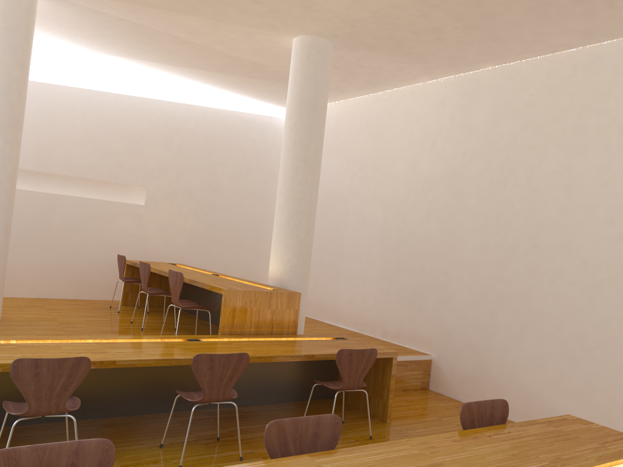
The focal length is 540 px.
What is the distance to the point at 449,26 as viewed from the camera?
15.8 ft

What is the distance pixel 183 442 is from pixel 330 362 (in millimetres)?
1777

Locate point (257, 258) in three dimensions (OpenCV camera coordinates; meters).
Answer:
(-0.89, 0.40, 8.79)

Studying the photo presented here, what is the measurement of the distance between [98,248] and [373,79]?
14.2ft

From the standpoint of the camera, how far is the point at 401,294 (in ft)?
20.9

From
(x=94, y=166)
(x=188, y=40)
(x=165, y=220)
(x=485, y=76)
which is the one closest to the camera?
(x=485, y=76)

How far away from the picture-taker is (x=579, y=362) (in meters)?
4.54

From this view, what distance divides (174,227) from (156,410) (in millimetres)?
4187

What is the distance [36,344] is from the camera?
3.48 meters

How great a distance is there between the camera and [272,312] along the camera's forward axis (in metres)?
4.78

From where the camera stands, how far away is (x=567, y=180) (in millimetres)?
4786

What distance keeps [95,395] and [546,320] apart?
12.5ft

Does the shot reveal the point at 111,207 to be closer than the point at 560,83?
No

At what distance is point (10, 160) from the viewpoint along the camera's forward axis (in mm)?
5190

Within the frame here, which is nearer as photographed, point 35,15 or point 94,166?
point 35,15

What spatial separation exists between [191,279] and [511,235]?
3.11 m

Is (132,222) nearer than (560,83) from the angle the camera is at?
No

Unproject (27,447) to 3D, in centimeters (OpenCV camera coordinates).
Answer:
(-90, 68, 171)

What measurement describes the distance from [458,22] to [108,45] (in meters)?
4.23

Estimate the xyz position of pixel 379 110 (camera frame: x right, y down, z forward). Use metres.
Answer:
(0.89, -1.61, 7.07)

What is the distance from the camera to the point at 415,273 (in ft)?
20.5

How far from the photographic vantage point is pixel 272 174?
889 cm

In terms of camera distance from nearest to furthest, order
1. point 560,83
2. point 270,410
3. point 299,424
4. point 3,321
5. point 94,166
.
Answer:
point 299,424 < point 270,410 < point 560,83 < point 3,321 < point 94,166
